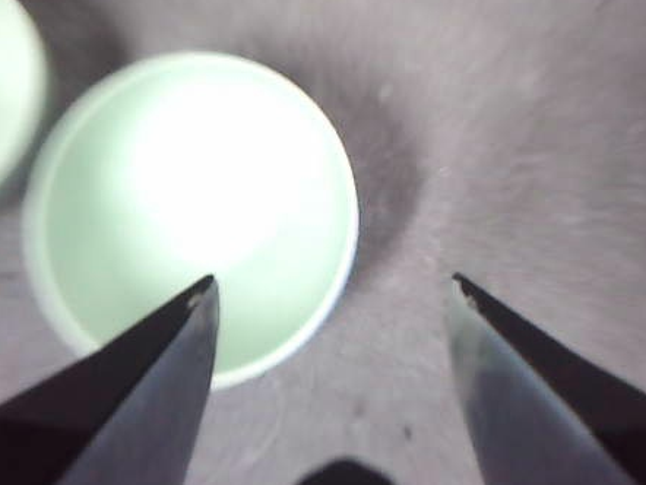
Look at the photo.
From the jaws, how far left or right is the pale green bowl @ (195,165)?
left: 7.0 cm

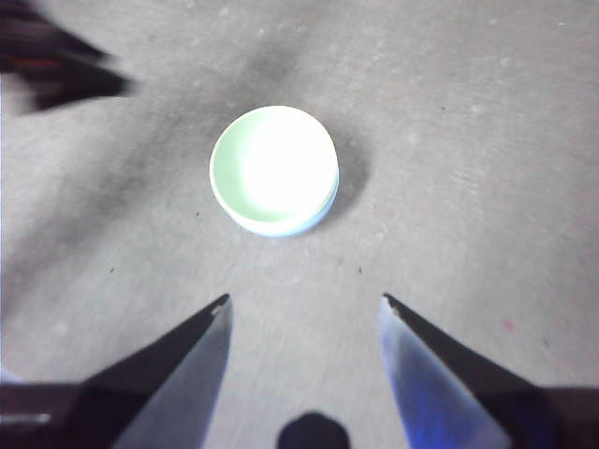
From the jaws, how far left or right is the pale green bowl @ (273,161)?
left: 4.1 cm

